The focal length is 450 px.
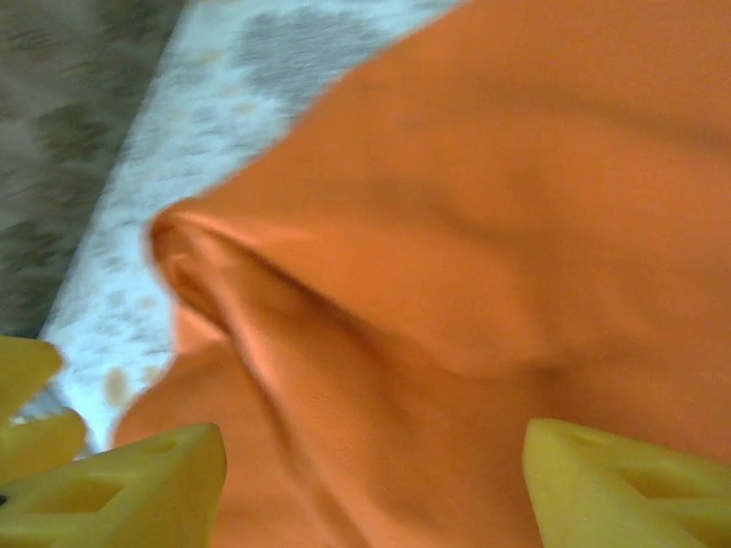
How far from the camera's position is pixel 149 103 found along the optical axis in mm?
443

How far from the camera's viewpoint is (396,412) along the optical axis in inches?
9.41

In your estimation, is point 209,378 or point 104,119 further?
point 104,119

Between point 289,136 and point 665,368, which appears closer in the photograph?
point 665,368

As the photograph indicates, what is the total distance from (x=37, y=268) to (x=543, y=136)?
1.850 ft

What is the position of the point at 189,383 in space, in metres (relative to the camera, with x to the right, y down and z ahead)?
(-0.129, 0.078, 0.318)

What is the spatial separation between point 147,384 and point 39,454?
28.1 centimetres

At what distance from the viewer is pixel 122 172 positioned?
1.491 ft

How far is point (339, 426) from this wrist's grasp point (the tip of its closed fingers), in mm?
153

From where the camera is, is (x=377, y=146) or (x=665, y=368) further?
(x=377, y=146)

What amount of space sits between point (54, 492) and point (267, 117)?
34.3 centimetres

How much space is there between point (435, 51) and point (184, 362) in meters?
0.286

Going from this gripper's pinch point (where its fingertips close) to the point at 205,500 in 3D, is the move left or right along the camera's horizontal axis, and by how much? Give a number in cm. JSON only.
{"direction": "left", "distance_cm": 3.2}

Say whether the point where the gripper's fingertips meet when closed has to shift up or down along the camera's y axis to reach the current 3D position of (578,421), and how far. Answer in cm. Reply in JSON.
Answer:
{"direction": "down", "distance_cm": 4.1}

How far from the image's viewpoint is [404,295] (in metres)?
0.249

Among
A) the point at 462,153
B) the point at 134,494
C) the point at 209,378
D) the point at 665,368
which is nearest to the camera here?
the point at 134,494

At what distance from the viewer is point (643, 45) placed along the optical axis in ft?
0.789

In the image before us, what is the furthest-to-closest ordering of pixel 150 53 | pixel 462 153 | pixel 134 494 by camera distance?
pixel 150 53 → pixel 462 153 → pixel 134 494

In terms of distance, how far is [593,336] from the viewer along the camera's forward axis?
0.760 feet

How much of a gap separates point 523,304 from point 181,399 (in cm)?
24.0

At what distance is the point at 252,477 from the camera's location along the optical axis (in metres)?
0.310

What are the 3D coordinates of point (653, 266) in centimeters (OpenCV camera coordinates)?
(14.8, -0.4, 22.9)

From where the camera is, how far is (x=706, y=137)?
0.224 metres

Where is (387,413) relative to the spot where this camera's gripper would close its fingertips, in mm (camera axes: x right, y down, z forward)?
(9, 40, 145)

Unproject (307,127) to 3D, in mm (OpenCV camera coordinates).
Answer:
(-42, -102, 310)

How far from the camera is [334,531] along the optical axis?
11.08 inches
